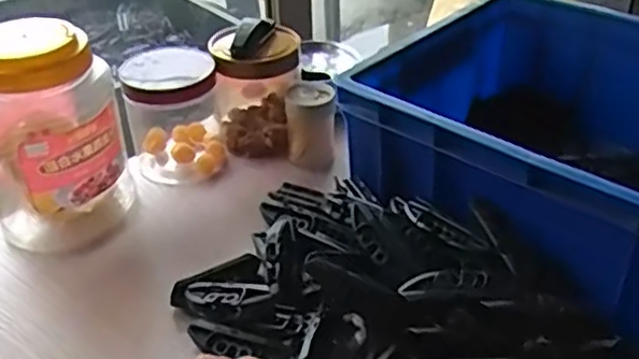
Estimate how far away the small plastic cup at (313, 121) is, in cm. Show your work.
Opposite edges: (311, 81), (308, 169)
True span ≈ 8.4 cm
Apparent span = √((311 - 308)² + (169 - 81)²) = 88 px
Focal length ≈ 680 px
Depth = focal length · true span / apparent span = 680 · 8.4 / 88 = 64.9 cm
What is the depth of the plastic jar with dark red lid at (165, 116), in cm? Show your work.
Opposite edges: (163, 47), (181, 184)
True span ≈ 13.0 cm
Apparent span = √((181 - 163)² + (184 - 47)²) = 138 px
Depth = focal length · true span / apparent span = 680 · 13.0 / 138 = 64.1 cm
